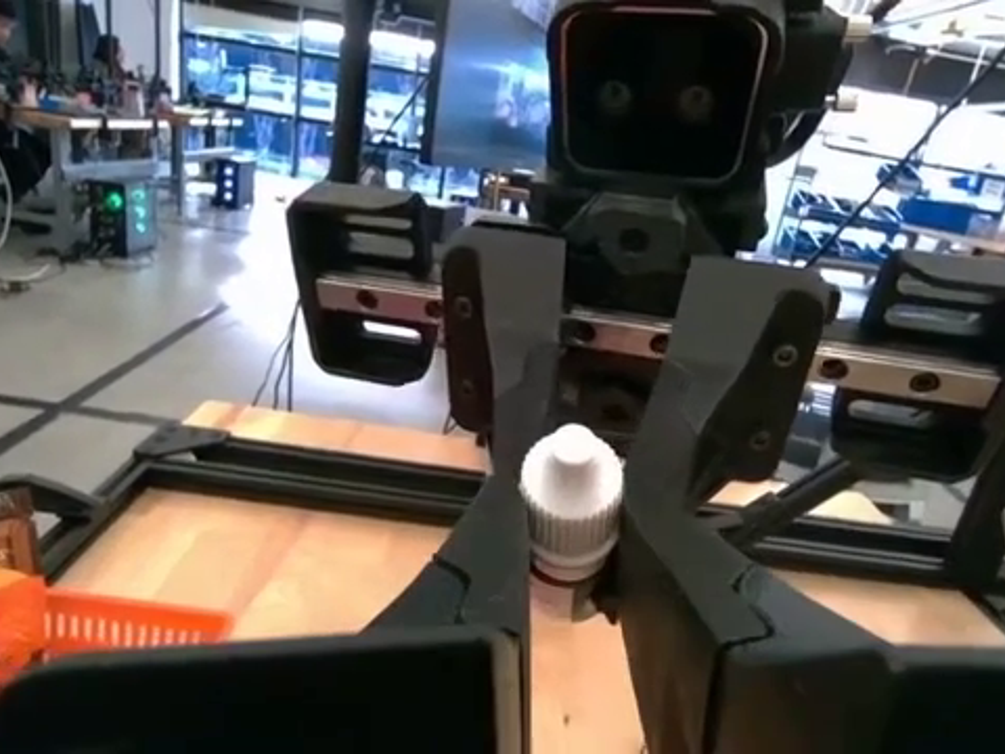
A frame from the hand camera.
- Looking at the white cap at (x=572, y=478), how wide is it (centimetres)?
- 1.2 centimetres
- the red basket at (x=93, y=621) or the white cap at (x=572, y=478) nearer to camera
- the white cap
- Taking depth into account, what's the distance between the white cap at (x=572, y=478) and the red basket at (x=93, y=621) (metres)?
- 0.361 metres
